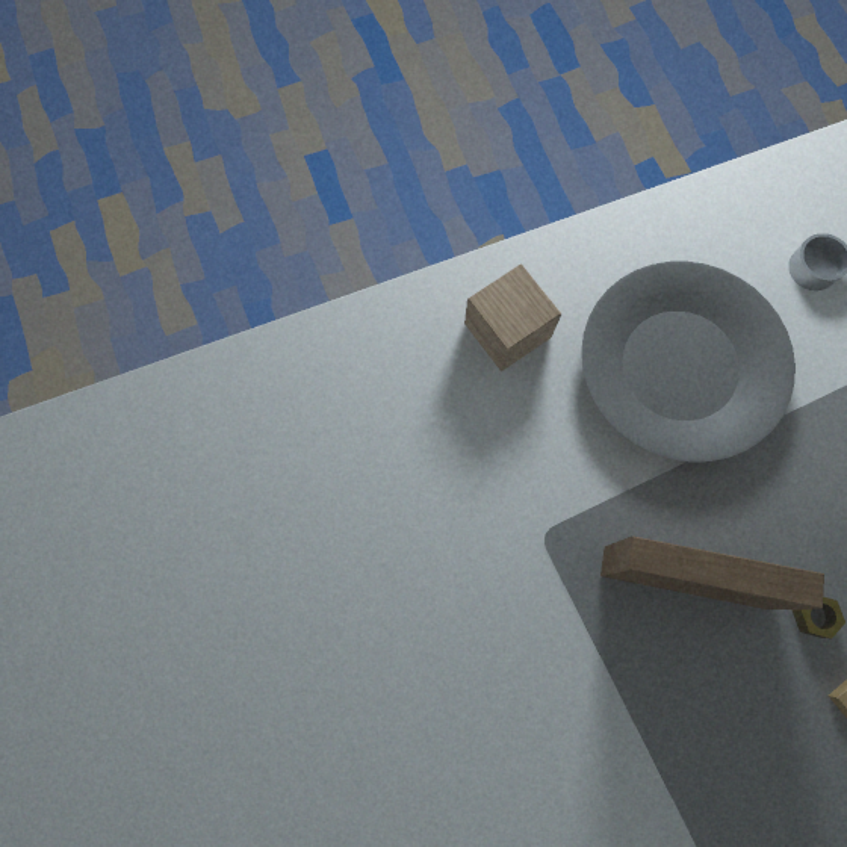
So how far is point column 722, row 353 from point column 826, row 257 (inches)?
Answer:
5 inches
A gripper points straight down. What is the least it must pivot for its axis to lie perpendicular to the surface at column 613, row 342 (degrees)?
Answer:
27°
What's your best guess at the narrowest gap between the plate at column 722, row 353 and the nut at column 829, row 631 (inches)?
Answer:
4 inches
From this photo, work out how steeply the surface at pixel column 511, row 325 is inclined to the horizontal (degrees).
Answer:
0°
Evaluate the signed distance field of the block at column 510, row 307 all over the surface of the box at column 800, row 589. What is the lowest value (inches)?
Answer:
6 inches
